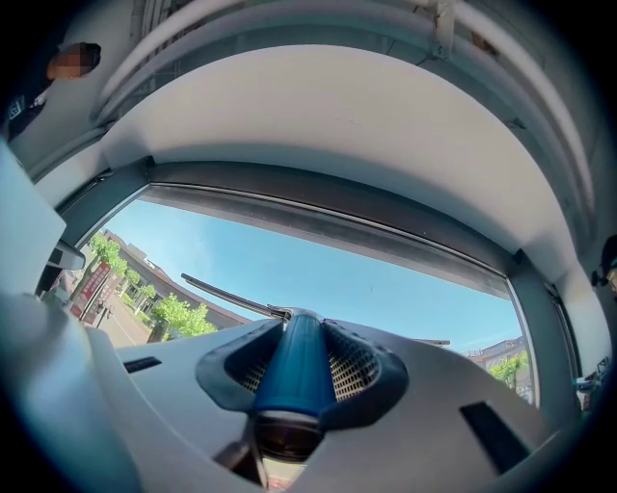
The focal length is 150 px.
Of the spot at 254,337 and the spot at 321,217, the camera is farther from the spot at 321,217.
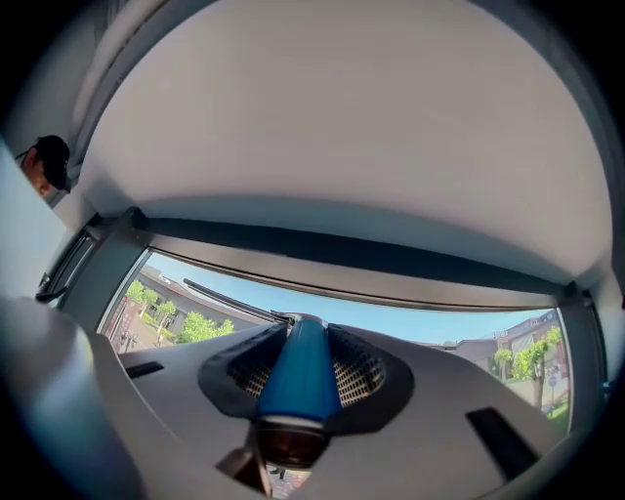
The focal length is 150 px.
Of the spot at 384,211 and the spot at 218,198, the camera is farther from the spot at 218,198.
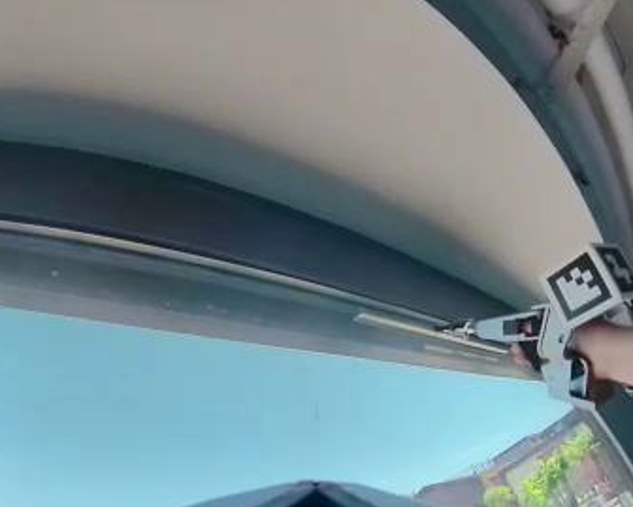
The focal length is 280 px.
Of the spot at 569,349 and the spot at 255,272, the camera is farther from the spot at 255,272.
